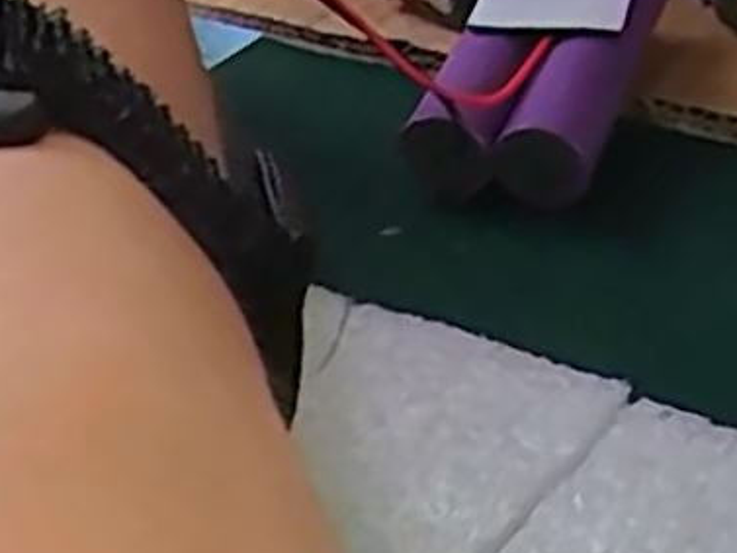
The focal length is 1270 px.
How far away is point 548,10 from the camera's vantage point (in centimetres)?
24.4

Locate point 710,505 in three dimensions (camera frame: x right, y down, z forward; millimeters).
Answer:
(42, 28, 154)

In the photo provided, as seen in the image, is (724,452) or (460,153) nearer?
(724,452)

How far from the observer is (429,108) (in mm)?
228

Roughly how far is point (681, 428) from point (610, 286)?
0.075 metres

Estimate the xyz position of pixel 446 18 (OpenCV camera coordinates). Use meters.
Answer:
(0.018, -0.058, 0.284)

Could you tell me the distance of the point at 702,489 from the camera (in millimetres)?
157

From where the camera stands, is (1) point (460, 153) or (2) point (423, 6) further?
(2) point (423, 6)

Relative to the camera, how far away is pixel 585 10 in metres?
0.243

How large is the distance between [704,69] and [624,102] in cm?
2.1

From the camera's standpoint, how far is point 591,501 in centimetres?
15.5

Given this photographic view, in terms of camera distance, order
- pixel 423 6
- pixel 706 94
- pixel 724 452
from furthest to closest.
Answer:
1. pixel 423 6
2. pixel 706 94
3. pixel 724 452

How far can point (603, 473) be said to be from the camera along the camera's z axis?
16.0 centimetres

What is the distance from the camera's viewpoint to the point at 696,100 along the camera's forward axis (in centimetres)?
25.3

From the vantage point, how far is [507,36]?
246mm

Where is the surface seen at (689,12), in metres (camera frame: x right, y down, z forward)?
(0.072, -0.059, 0.283)

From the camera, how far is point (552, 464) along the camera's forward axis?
6.32 inches

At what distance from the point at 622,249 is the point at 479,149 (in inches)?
1.30

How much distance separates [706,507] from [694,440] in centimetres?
1.3

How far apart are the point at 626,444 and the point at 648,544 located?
0.019m

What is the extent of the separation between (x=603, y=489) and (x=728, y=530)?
0.052ft

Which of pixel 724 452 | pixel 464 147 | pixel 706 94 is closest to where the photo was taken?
pixel 724 452
